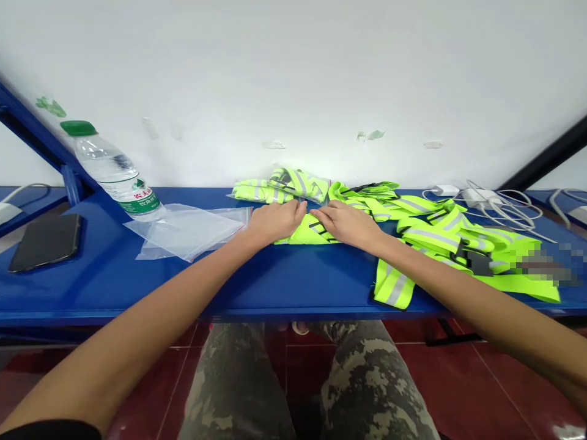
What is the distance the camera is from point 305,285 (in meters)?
0.304

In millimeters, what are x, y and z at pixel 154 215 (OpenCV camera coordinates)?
(-279, -12, 377)

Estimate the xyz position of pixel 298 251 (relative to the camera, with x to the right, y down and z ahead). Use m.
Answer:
(0.009, 0.076, 0.357)

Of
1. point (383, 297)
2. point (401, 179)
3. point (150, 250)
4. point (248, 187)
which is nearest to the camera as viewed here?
point (383, 297)

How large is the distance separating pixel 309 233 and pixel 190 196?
0.371 m

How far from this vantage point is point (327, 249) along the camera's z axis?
1.153 ft

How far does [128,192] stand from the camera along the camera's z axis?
32.8 centimetres

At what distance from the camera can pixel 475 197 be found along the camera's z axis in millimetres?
483

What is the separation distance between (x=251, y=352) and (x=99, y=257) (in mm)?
697

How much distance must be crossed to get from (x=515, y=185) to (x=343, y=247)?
2.025ft

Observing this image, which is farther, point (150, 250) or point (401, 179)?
point (401, 179)

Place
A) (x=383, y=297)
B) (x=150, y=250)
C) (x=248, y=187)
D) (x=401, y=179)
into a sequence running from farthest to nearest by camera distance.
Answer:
(x=401, y=179)
(x=248, y=187)
(x=150, y=250)
(x=383, y=297)

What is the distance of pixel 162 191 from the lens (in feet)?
1.698

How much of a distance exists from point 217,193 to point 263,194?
0.151 meters

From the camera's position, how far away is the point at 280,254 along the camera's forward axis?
1.161 feet

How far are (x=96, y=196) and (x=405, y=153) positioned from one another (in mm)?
866

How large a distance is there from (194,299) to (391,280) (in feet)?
0.870

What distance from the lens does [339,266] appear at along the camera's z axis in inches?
12.73

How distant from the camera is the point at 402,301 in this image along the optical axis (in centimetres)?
25.3

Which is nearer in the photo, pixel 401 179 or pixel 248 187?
pixel 248 187

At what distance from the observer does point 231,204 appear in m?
0.495

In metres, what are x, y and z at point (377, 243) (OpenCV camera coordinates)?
(0.120, 0.045, 0.278)
